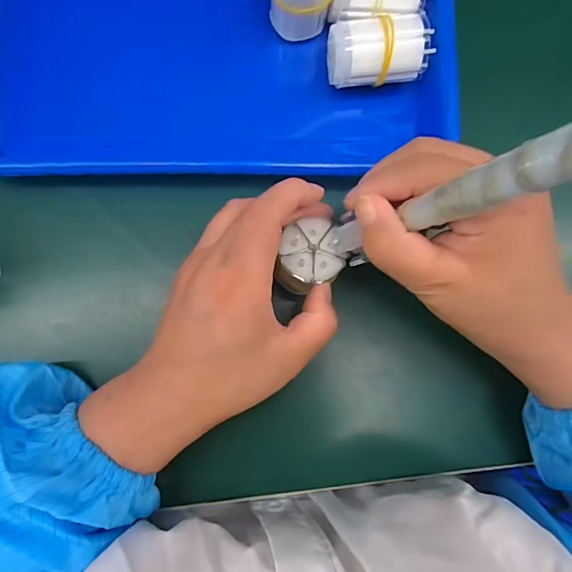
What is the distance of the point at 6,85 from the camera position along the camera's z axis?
268 millimetres

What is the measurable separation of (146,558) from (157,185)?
0.796ft

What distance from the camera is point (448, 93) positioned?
0.959 ft

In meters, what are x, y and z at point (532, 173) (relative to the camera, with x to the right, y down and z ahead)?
(0.078, -0.036, 0.146)

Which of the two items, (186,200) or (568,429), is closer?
(568,429)

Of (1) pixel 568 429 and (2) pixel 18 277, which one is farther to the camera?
(2) pixel 18 277

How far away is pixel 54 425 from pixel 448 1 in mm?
360

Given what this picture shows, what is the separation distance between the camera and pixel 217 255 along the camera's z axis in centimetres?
21.5

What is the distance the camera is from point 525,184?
0.150 m

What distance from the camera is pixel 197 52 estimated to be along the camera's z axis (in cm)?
32.2

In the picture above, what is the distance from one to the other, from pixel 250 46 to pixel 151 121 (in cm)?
9.6

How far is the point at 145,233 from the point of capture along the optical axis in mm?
300

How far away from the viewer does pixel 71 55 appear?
286mm

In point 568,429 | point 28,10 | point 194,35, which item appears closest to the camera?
point 568,429

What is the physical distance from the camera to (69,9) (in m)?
0.283

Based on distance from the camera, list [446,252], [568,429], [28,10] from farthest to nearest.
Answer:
[28,10] > [568,429] > [446,252]

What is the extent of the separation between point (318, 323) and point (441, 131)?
0.161 metres

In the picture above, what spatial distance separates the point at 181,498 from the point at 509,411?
22.8 cm

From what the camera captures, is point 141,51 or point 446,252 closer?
point 446,252

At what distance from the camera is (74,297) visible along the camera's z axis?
0.930 ft

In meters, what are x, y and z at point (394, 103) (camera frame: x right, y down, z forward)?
(0.076, -0.130, 0.315)

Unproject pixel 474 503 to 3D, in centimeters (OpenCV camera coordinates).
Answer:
(9.0, 10.5, 21.5)

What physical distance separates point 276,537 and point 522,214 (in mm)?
186
